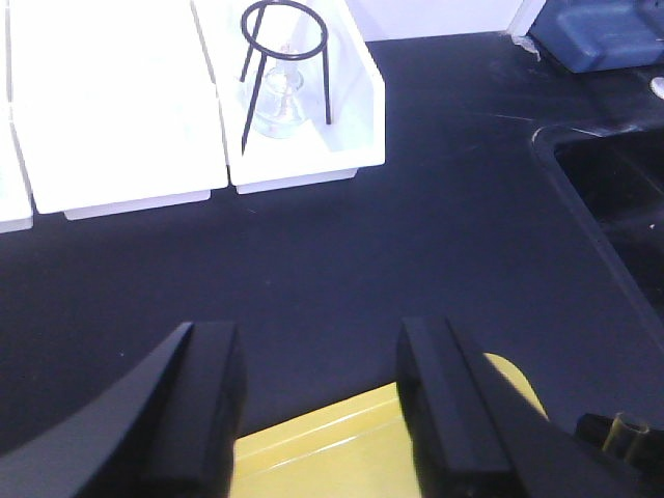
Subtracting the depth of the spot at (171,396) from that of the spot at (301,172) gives 0.393 m.
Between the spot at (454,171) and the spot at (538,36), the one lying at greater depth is the spot at (538,36).
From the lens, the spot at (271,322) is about 0.460 m away.
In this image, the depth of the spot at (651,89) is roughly 0.737 m.
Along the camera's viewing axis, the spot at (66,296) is 0.442 m out.
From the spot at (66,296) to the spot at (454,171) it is 0.422 m.
